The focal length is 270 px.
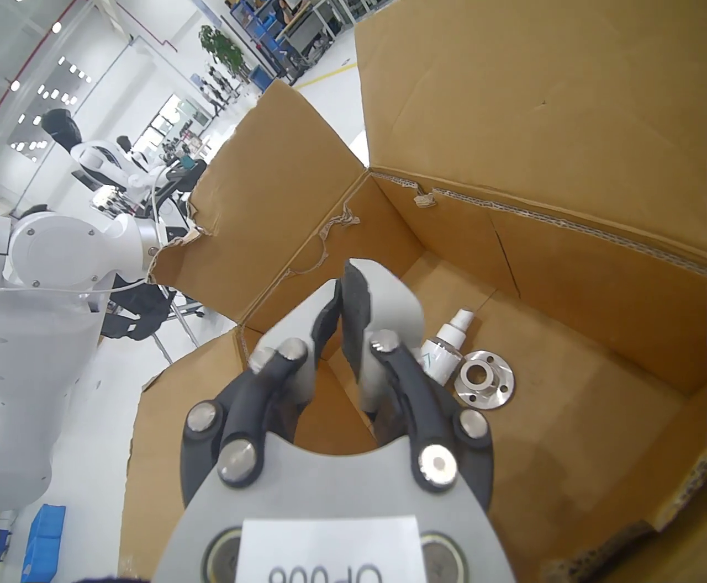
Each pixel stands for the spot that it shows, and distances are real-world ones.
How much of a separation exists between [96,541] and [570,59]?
10.600 feet

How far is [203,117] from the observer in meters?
5.290

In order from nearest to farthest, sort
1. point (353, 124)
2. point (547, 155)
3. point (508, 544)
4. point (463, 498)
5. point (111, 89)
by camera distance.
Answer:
point (463, 498) → point (547, 155) → point (508, 544) → point (353, 124) → point (111, 89)

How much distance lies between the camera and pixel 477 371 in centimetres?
25.9

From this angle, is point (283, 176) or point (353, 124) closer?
point (283, 176)

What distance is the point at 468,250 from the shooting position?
0.261 metres

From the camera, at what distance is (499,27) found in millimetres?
115

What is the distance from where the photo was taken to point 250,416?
0.066 m

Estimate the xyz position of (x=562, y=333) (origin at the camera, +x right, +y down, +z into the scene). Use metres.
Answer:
(0.203, 0.046, 0.232)

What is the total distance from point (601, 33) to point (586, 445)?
26.1 cm

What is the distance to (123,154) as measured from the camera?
1.601 m

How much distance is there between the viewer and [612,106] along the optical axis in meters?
0.093

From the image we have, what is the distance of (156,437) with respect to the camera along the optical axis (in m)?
0.224

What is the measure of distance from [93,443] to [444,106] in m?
3.947

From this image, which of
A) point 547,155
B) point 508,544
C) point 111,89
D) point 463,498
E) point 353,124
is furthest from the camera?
point 111,89

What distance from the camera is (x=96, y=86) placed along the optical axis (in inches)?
188.57

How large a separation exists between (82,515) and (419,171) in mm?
3571

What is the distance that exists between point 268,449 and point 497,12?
0.197 meters

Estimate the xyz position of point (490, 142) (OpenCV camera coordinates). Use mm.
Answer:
(86, -81, 148)

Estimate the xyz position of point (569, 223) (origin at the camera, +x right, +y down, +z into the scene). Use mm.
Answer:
(117, -31, 129)

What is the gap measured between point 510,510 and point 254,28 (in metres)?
5.992

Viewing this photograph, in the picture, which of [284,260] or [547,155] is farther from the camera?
[284,260]
